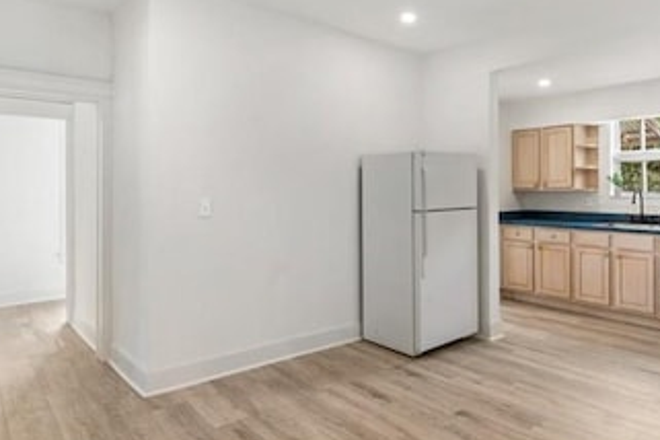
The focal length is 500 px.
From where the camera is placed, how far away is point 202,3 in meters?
3.60

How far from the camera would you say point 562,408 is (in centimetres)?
294

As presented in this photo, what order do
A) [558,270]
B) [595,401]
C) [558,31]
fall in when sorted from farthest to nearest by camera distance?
1. [558,270]
2. [558,31]
3. [595,401]

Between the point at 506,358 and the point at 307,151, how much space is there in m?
2.28

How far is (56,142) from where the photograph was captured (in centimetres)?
661

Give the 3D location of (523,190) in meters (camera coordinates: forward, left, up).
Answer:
(6.09, -2.50, 0.38)

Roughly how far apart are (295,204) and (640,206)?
3787 mm

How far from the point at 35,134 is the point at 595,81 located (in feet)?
20.7

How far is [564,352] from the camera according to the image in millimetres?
3869

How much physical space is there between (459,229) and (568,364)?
1.34 m

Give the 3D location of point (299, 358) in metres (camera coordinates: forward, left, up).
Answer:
(4.11, 0.18, -1.05)

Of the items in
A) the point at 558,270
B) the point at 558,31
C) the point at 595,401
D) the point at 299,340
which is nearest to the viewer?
the point at 595,401

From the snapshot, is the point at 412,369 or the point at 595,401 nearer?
the point at 595,401

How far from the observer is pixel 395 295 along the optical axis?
4.12m

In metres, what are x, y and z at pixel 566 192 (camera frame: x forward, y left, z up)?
(5.77, -2.93, 0.34)

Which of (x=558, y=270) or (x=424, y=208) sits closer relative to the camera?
(x=424, y=208)

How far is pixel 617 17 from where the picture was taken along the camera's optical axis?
10.2ft

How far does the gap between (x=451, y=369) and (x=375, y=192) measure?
1530mm

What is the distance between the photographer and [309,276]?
422cm

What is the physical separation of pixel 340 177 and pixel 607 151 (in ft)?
10.9

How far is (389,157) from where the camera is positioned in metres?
4.06

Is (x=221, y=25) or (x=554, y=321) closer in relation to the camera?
(x=221, y=25)

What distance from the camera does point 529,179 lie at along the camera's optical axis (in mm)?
5917
